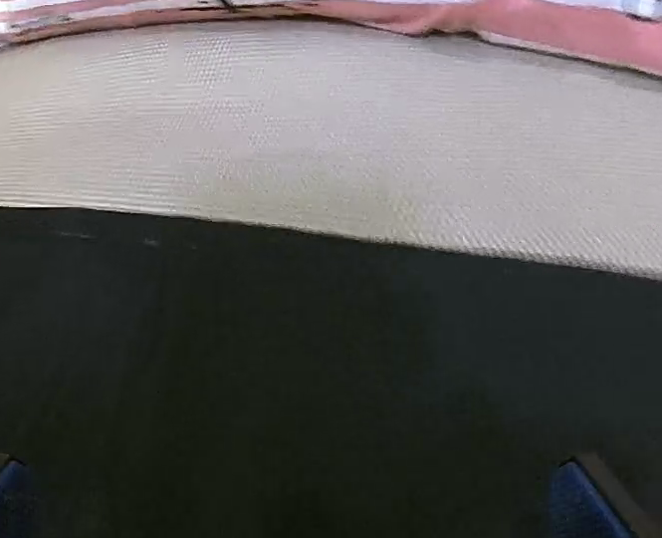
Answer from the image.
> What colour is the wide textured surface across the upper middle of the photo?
Beige or off-white
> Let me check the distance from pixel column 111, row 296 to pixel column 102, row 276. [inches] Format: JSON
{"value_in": 0.5}
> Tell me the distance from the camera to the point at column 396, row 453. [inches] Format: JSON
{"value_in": 6.6}
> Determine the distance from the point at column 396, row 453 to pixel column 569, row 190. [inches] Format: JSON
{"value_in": 4.3}
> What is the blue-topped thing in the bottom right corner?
A gripper finger
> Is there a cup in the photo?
No, there is no cup in view.
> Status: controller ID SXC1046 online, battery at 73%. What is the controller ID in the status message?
The controller ID is SXC1046.
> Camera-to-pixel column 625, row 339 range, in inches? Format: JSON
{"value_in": 6.6}
